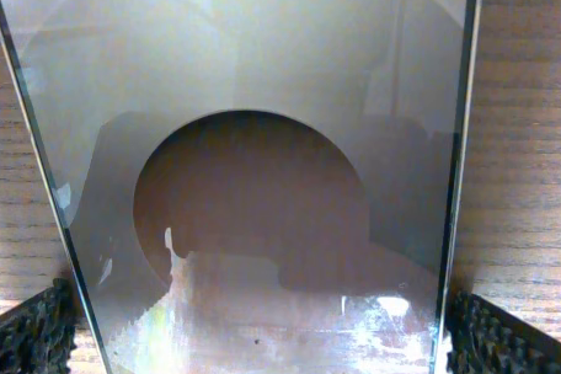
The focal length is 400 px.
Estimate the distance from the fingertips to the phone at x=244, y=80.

I estimate 2.2 in.

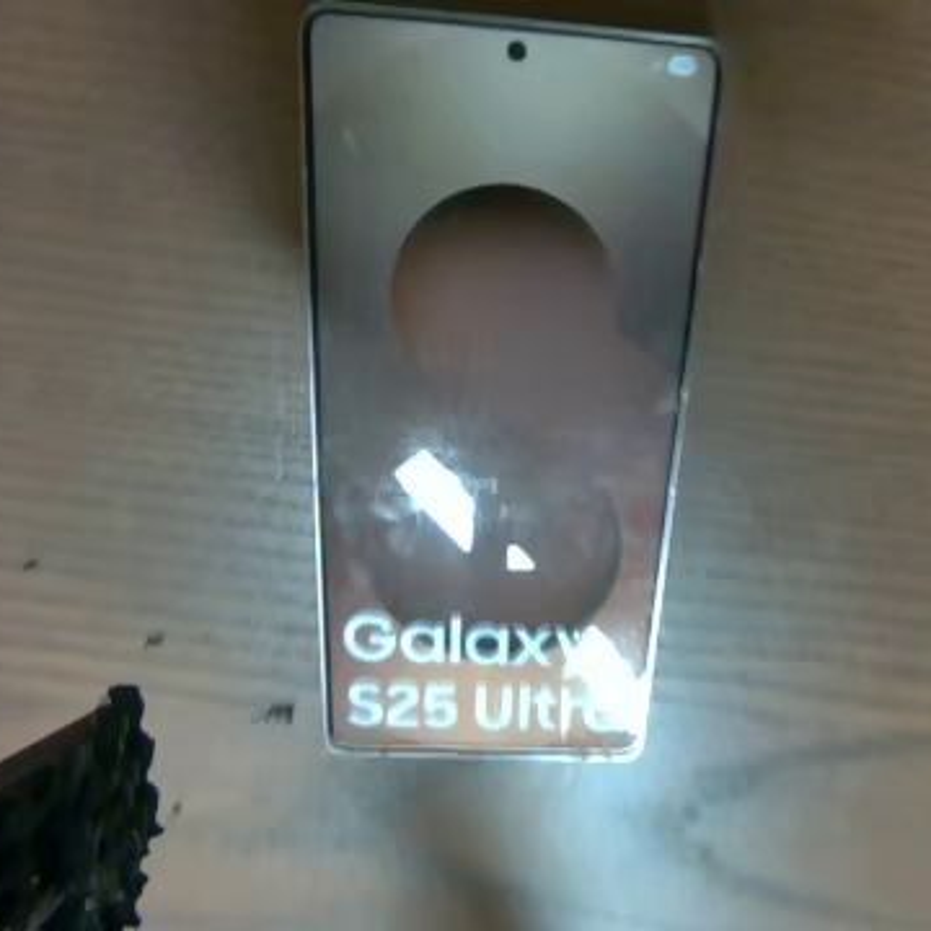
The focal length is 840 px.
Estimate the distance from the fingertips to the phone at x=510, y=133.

I estimate 4.5 in.

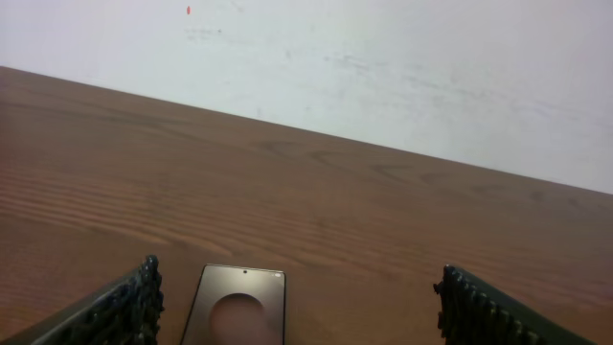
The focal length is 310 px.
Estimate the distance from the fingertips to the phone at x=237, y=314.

I estimate 7.7 in.

